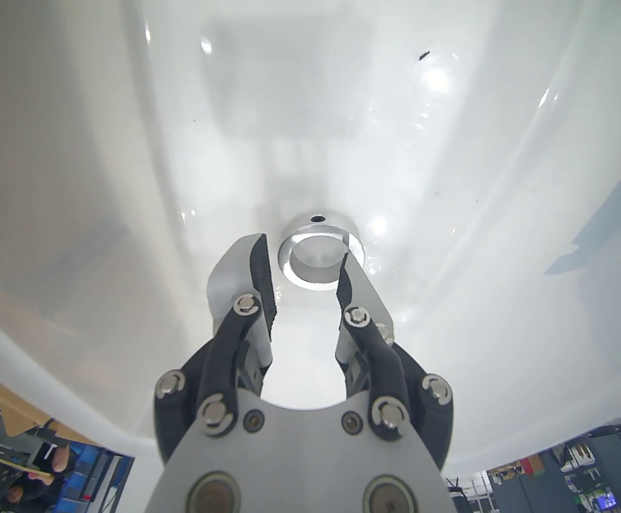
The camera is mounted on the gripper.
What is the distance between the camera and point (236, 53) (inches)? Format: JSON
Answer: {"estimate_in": 3.5}
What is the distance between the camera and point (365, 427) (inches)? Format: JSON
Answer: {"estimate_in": 2.3}
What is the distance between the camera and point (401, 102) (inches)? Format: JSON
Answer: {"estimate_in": 3.8}
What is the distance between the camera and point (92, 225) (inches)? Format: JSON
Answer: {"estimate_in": 4.6}
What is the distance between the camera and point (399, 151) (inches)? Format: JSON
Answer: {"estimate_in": 4.3}
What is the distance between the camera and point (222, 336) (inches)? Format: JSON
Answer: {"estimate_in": 3.1}
